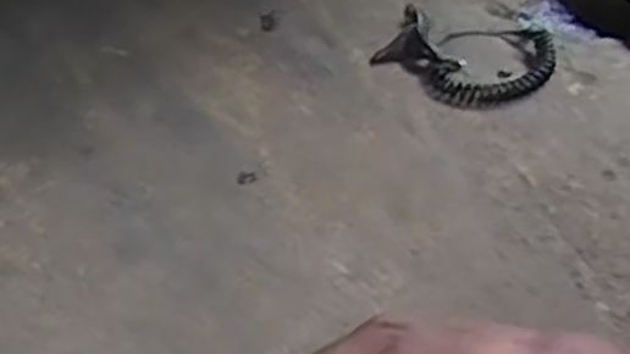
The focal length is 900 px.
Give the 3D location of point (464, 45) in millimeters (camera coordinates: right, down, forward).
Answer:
(206, -181, 1283)

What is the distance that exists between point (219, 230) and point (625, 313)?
46.6 cm

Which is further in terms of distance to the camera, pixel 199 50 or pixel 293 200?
pixel 199 50

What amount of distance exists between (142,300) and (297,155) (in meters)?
0.288

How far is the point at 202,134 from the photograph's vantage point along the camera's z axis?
1.135m

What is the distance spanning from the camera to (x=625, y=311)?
1.020 meters

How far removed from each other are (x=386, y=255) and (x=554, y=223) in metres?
0.212

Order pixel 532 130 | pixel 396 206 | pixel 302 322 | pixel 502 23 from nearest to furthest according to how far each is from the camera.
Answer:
pixel 302 322 → pixel 396 206 → pixel 532 130 → pixel 502 23

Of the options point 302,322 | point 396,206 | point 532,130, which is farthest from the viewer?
point 532,130

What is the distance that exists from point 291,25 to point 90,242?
16.95 inches

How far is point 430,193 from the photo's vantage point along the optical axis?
3.622 feet

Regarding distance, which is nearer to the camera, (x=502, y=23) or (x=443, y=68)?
(x=443, y=68)

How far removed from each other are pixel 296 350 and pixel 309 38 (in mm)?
474

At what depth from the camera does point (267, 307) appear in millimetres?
980

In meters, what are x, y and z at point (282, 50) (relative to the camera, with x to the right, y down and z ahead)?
(-0.044, -0.168, 1.221)

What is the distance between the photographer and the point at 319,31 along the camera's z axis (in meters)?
1.268

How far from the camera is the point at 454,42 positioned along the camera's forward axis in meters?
1.287

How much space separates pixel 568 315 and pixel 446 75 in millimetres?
372

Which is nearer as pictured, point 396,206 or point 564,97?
point 396,206

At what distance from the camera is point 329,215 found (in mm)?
1066

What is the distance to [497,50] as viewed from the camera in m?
1.303

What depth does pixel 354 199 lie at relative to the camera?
1.087 m

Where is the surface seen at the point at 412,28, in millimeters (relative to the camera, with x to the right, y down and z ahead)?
(135, -206, 1290)
